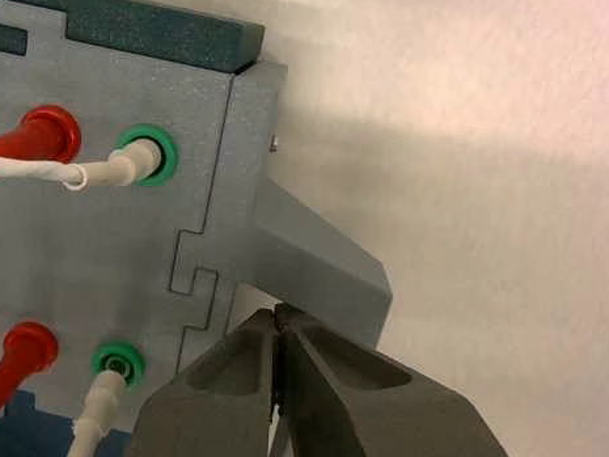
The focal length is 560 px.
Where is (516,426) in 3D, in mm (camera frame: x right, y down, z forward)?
(69, 66, 193)

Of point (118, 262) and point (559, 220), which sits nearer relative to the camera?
point (118, 262)

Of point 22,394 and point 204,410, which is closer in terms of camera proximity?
point 204,410

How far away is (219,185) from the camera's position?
13.2cm

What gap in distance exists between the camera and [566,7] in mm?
153

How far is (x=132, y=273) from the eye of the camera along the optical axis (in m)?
0.137

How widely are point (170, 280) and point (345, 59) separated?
76 mm

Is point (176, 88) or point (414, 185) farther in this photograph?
point (414, 185)

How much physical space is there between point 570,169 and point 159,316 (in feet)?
0.398

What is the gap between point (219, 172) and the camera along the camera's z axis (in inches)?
5.15

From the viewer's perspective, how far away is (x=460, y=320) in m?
0.181

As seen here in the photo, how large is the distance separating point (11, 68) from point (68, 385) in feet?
0.278

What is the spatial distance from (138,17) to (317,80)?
5.4 cm

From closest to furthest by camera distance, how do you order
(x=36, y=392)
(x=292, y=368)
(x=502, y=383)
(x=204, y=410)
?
1. (x=204, y=410)
2. (x=292, y=368)
3. (x=36, y=392)
4. (x=502, y=383)

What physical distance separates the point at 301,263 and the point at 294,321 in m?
0.018

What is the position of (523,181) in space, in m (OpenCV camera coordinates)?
(0.062, -0.013, 0.167)

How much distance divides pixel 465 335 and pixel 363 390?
0.334ft

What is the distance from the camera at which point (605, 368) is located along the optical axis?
18.7 cm

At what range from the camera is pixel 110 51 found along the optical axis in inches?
4.82

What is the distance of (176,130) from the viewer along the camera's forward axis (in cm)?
12.8

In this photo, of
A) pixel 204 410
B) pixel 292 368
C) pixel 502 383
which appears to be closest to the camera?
pixel 204 410

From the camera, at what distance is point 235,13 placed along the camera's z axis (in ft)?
0.489

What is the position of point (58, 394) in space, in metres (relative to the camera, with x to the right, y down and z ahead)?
(-0.069, 0.047, 0.148)
